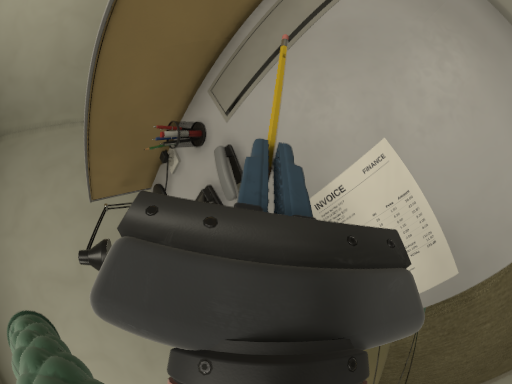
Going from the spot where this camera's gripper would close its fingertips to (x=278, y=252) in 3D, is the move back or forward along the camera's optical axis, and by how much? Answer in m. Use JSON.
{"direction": "back", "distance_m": 0.092}

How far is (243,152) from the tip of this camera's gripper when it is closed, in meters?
0.341

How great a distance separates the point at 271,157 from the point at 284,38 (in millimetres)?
141

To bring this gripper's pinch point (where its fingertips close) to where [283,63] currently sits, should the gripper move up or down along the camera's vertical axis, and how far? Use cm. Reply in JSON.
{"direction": "up", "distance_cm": 9.4}

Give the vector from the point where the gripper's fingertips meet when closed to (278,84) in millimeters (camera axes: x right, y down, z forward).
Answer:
(9, -66, 9)

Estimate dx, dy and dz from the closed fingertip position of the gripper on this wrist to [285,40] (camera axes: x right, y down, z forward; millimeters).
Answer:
(20, -131, 16)

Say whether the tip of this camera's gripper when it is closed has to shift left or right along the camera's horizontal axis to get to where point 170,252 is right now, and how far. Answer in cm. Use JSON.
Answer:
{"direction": "left", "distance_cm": 3.5}

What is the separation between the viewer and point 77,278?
0.997 meters

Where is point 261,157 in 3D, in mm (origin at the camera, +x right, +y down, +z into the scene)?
(3, -21, 119)

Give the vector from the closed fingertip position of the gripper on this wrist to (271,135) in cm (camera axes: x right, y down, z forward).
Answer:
(0.1, -1.4, 0.2)

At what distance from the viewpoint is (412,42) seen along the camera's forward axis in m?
0.188

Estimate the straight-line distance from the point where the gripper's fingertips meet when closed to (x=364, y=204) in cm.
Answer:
25.6

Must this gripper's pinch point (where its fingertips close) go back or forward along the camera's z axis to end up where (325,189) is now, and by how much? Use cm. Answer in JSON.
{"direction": "forward", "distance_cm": 21.4}

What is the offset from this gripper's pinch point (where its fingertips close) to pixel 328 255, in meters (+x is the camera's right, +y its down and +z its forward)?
(0.012, 0.051, -0.091)

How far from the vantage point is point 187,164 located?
660mm

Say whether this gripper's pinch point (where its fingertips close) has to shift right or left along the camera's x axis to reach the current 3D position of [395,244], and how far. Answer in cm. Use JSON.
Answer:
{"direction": "right", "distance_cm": 4.7}

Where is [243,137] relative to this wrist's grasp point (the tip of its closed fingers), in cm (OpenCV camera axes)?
(-4.2, -10.4, 32.3)

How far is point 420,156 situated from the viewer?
0.238m
